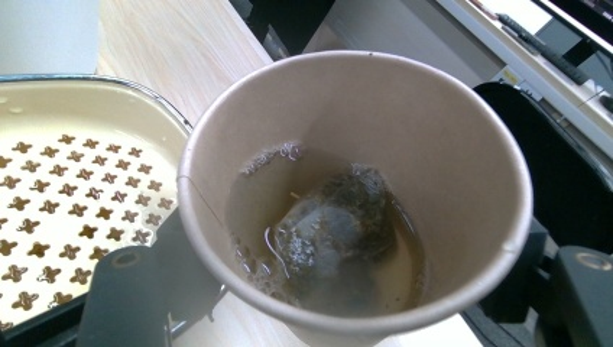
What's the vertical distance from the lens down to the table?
26.5 cm.

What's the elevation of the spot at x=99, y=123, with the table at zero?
10.9 cm.

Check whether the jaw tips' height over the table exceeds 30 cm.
No.

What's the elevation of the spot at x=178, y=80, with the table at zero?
0.0 cm.

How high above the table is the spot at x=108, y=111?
11.6 cm.

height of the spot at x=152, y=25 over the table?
0.0 cm.

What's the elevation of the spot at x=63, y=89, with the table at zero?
12.6 cm.

